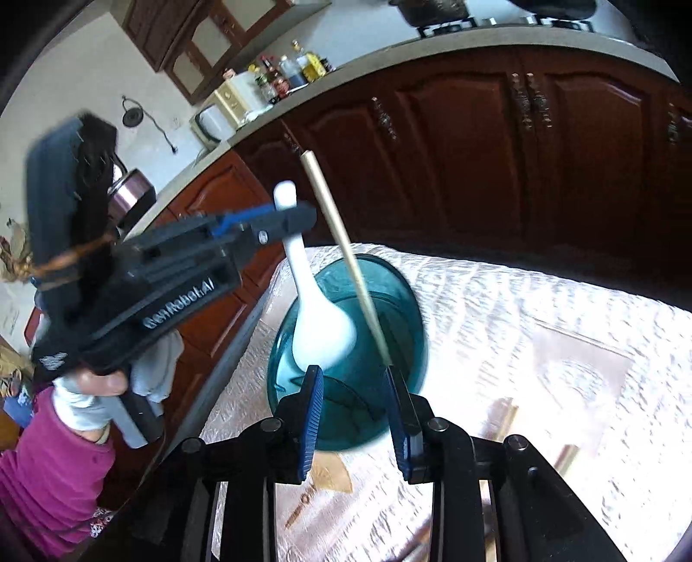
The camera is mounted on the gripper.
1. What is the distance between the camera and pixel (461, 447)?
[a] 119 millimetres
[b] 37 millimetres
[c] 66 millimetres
c
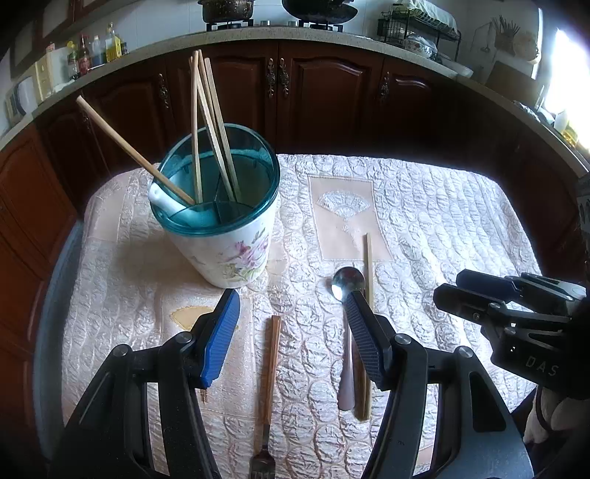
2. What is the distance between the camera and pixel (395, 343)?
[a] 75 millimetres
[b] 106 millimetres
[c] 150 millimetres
a
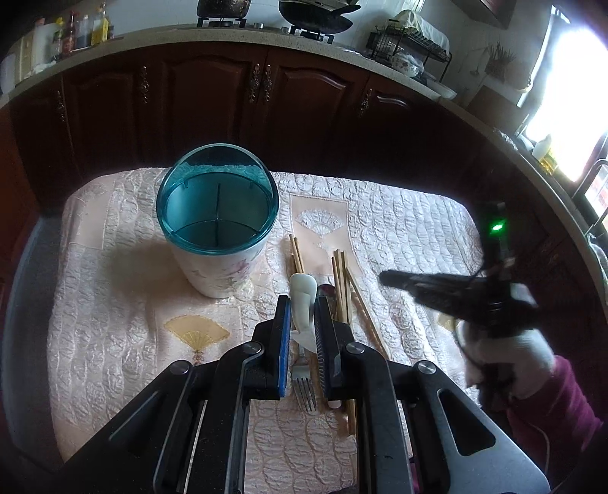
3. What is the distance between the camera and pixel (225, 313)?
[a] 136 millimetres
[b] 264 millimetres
b
